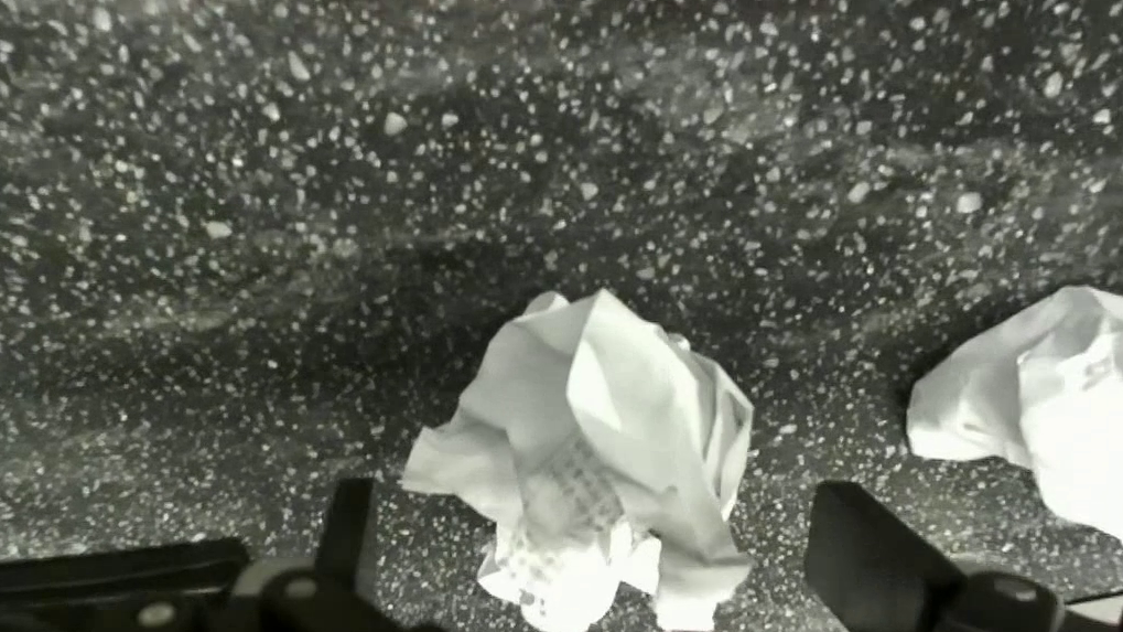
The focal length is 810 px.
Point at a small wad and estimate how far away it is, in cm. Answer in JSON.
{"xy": [616, 410], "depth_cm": 15.3}
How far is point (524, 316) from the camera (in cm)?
18.5
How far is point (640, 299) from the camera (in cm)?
19.1
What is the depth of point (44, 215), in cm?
17.7
